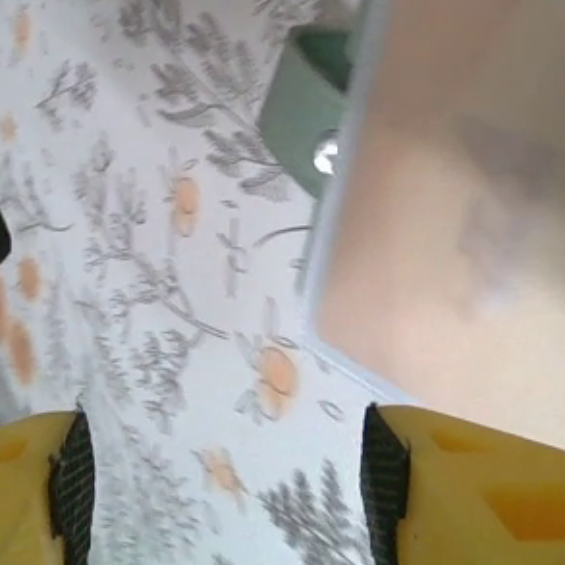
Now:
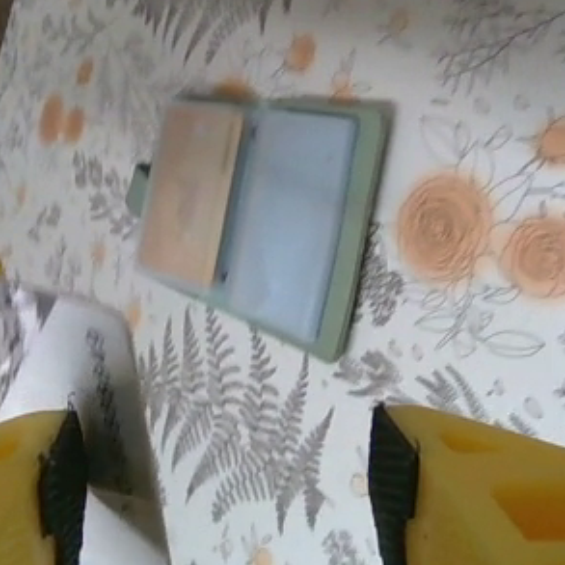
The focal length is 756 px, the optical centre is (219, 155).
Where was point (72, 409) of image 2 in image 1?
on the gripper
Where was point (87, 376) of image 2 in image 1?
moved
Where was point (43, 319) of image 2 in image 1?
moved
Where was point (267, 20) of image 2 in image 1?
out of view
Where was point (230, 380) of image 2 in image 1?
out of view
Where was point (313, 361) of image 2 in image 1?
out of view
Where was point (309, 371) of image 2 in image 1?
out of view
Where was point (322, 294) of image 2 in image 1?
out of view
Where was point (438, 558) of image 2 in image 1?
on the gripper
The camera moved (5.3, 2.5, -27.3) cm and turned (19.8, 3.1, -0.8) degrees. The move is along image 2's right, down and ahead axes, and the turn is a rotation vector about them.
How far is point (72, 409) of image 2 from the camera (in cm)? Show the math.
Same point in image 1: it moves with the camera, so can't triangulate
Estimated depth ≈ 9.0 cm
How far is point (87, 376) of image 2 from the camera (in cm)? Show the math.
Same point in image 1: it moved, so can't triangulate
Estimated depth ≈ 8.8 cm
